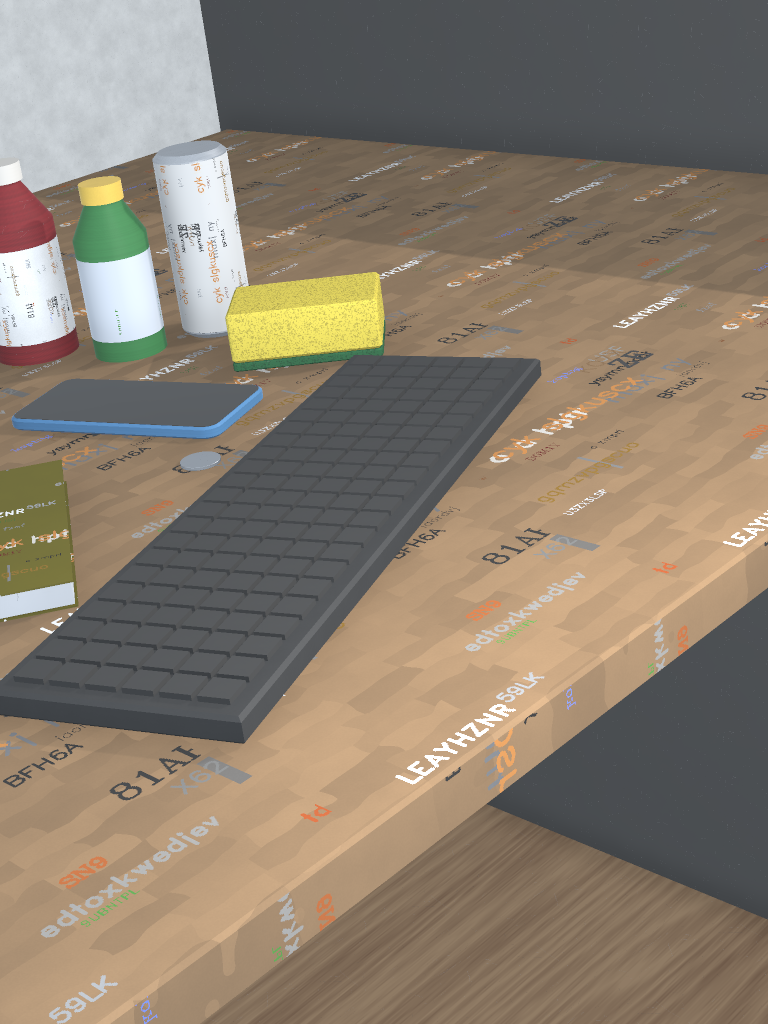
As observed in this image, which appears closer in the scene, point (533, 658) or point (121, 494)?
point (533, 658)

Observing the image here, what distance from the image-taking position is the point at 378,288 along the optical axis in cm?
117.7

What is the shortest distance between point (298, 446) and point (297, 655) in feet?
0.782

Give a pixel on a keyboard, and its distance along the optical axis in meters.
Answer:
(270, 554), 0.859 meters

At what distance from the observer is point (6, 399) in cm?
117.5

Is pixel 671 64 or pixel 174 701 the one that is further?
pixel 671 64

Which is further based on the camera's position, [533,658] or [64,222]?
[64,222]

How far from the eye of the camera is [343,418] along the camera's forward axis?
40.05 inches

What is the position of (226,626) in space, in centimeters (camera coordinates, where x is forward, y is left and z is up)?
(79.4, 7.3, -5.3)

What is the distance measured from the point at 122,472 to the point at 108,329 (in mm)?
213

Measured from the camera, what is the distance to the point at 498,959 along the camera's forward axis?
5.947 ft

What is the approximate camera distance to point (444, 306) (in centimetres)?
124.4

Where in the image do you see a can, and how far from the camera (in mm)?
(201, 233), 1207 mm

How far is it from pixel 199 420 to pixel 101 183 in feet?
0.726

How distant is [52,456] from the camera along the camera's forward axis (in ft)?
3.497

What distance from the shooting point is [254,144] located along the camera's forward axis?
1831 mm

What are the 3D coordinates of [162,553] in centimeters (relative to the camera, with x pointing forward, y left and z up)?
(87.5, 11.4, -2.1)

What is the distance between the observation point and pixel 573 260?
1.308 metres

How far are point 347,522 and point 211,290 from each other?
39.1cm
